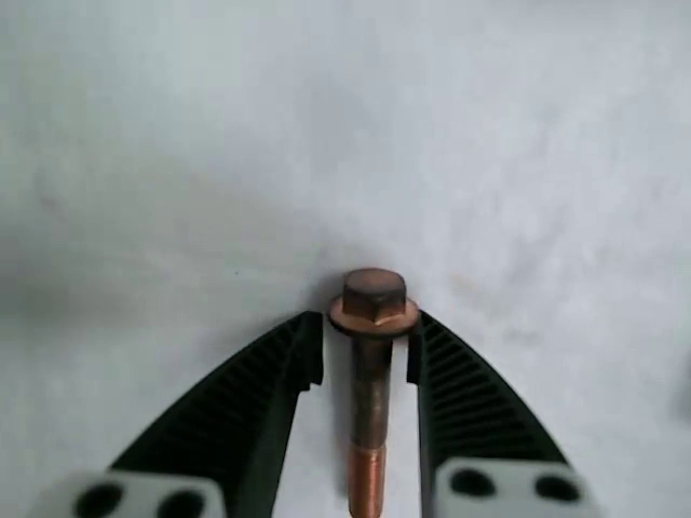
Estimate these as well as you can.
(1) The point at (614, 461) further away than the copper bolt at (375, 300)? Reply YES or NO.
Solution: YES
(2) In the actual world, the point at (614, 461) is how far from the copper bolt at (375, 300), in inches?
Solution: 3.4
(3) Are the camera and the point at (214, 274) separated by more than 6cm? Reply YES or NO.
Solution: YES
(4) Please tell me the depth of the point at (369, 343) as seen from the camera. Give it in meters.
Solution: 0.114
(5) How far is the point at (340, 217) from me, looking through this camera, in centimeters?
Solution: 11.4
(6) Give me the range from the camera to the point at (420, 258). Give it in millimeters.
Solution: 117
